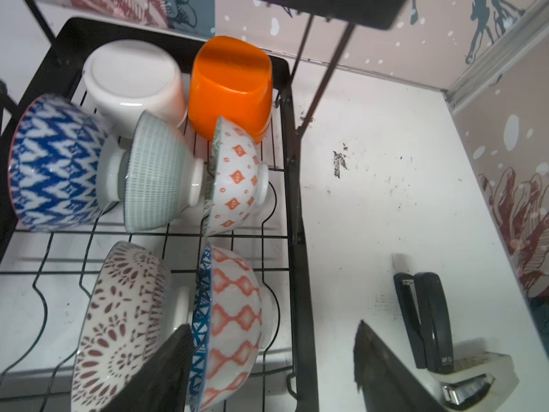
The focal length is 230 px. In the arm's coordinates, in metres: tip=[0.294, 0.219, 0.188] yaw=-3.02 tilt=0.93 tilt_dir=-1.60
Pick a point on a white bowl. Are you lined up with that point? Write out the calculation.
White bowl: pixel (132, 75)
Going straight down, the gripper lands at: (250, 329)
Error right in the image ~ -0.139 m
Error up in the image ~ 0.238 m
Image right, in the arm's axes = (cos(yaw), sin(yaw)) = (cos(-3.02), sin(-3.02)) = (-0.993, -0.121)
Image up, in the arm's axes = (-sin(yaw), cos(yaw)) = (0.121, -0.993)
Move = error right * image right + error up * image up = -0.139 * (-0.993, -0.121) + 0.238 * (0.121, -0.993) = (0.167, -0.220) m
New position = tip + move = (0.294, 0.219) + (0.167, -0.220) = (0.461, -0.001) m
Length of the move = sqrt(0.167**2 + (-0.220)**2) = 0.276 m
Lined up (within 0.02 m)? 0.276 >= 0.02, so no
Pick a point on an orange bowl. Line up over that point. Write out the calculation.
Orange bowl: pixel (231, 75)
Going straight down, the gripper lands at: (250, 329)
Error right in the image ~ -0.031 m
Error up in the image ~ 0.235 m
Image right, in the arm's axes = (cos(yaw), sin(yaw)) = (cos(-3.02), sin(-3.02)) = (-0.993, -0.121)
Image up, in the arm's axes = (-sin(yaw), cos(yaw)) = (0.121, -0.993)
Move = error right * image right + error up * image up = -0.031 * (-0.993, -0.121) + 0.235 * (0.121, -0.993) = (0.059, -0.230) m
New position = tip + move = (0.294, 0.219) + (0.059, -0.230) = (0.353, -0.011) m
Length of the move = sqrt(0.059**2 + (-0.230)**2) = 0.237 m
Lined up already (within 0.02 m)? 0.237 >= 0.02, so no
